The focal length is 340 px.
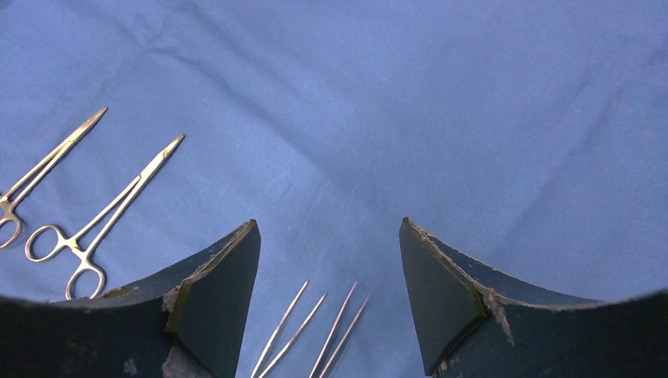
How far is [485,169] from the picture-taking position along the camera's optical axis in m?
0.24

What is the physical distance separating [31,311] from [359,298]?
0.20 m

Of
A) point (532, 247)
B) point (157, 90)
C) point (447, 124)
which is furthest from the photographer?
point (157, 90)

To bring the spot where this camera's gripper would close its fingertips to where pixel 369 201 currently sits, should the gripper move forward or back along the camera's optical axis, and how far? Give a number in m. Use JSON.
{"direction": "forward", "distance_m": 0.092}

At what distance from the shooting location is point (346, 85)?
0.856 ft

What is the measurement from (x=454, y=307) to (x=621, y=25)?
0.30 meters

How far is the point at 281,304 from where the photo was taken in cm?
23.1

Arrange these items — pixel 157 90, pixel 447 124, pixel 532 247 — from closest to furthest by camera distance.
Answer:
pixel 532 247
pixel 447 124
pixel 157 90

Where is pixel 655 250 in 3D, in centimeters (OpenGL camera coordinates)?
(21.2, -3.9, -22.1)

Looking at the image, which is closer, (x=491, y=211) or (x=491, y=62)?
(x=491, y=211)

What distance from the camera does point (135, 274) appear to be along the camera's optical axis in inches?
9.50

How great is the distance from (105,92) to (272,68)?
0.14 metres

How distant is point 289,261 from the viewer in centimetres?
23.6

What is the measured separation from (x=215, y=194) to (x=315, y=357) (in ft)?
0.43

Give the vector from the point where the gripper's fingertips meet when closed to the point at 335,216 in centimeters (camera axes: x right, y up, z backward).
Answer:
(0.4, -0.2, -9.1)

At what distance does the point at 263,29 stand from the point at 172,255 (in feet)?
0.62

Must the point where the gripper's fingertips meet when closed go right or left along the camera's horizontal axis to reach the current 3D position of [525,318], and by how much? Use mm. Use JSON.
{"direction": "right", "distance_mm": 32}

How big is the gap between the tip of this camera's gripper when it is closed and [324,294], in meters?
0.10

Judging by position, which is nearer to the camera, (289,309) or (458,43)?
(289,309)

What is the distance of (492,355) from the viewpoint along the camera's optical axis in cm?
6.4

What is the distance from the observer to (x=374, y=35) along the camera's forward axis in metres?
0.27

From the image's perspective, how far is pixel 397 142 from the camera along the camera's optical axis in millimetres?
249

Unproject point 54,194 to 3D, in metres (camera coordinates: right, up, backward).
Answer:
(-0.212, -0.004, -0.258)

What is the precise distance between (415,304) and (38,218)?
28.4 centimetres

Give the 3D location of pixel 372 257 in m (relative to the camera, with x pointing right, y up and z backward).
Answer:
(0.028, -0.046, -0.233)

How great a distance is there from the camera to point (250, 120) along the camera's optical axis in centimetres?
26.0
